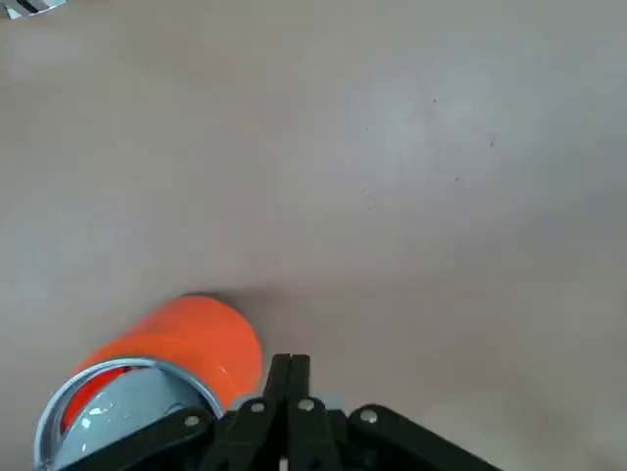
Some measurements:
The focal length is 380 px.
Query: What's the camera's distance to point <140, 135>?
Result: 50.4 centimeters
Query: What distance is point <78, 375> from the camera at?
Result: 31.6 centimeters
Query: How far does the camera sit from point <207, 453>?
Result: 8.2 centimeters
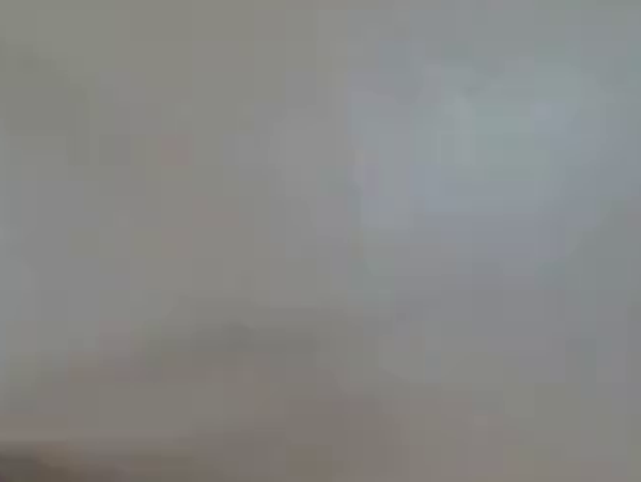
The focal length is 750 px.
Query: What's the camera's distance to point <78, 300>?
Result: 58.6 centimeters
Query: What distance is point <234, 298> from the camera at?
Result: 58.2 centimeters
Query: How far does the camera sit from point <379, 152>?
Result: 57.7 centimeters
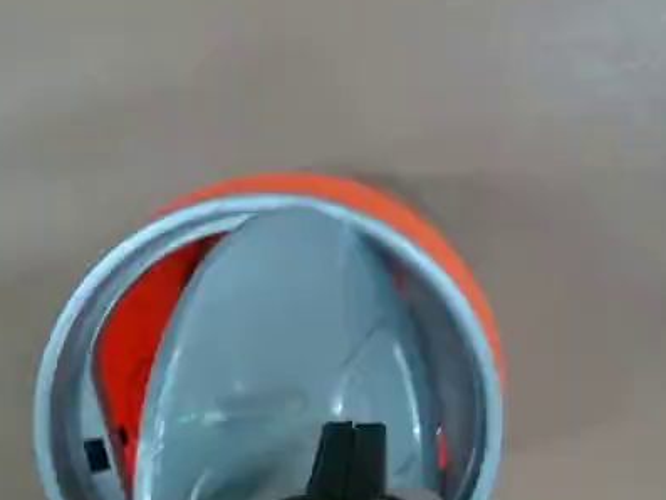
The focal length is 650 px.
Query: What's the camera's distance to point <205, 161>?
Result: 43.2 centimeters
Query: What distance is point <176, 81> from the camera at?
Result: 42.8 centimeters
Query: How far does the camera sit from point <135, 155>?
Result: 43.7 centimeters
